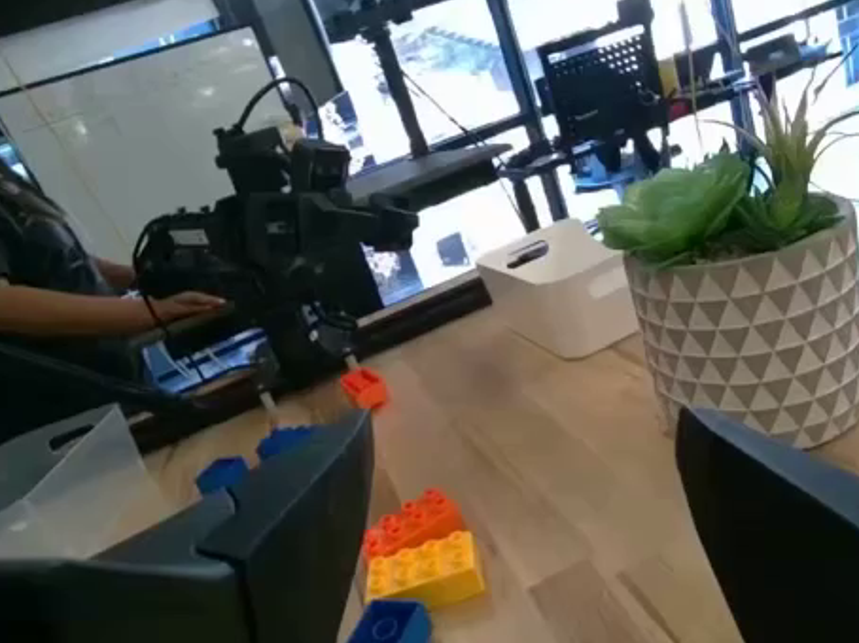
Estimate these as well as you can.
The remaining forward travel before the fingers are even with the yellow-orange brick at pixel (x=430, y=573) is 0.172 meters.
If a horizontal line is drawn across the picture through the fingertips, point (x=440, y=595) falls below it.
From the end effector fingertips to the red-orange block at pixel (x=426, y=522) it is 0.295 meters.
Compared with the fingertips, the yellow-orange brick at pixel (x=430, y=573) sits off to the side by 0.034 meters left.
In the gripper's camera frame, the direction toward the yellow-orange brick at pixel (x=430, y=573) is down.
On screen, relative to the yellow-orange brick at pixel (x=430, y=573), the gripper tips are higher.
